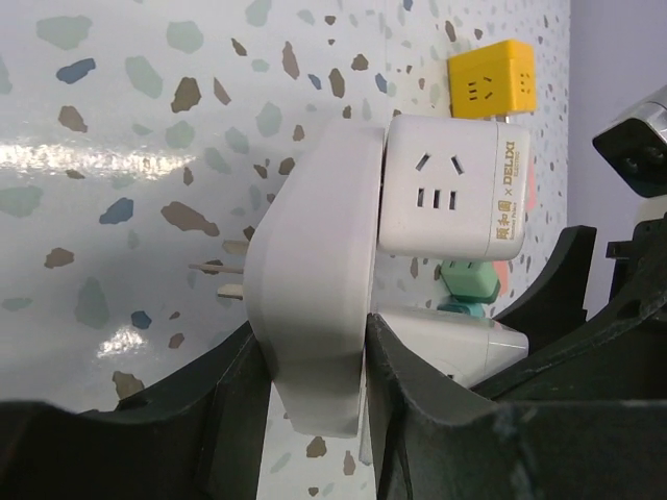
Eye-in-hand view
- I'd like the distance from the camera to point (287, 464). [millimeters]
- around 250 mm
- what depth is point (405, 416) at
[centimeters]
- around 7 cm
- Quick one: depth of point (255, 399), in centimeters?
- around 11 cm
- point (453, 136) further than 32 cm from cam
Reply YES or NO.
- NO
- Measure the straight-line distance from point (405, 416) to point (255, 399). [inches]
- around 2 in
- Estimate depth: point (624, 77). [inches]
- around 25 in
